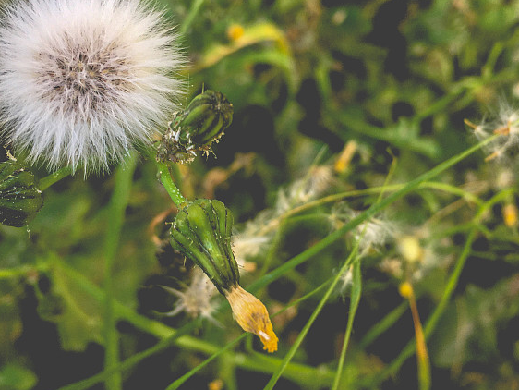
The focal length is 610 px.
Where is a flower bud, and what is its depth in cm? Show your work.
Position in the image: (221, 263)
Endpoints: (186, 204), (271, 350)
Span in pixels = √((271 - 186)² + (350 - 204)²) = 169 px
True span ≈ 2.4 cm
Distance = focal length · true span / span in pixels = 610 · 2.4 / 169 = 8.7 cm
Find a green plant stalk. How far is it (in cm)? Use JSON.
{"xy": [404, 191], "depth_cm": 11.0}
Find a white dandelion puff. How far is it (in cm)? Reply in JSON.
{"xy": [79, 70], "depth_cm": 9.4}
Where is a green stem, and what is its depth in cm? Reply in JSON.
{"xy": [108, 283], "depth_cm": 12.1}
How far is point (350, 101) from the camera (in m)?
0.163
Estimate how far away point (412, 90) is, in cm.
16.2
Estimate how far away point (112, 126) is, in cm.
9.4
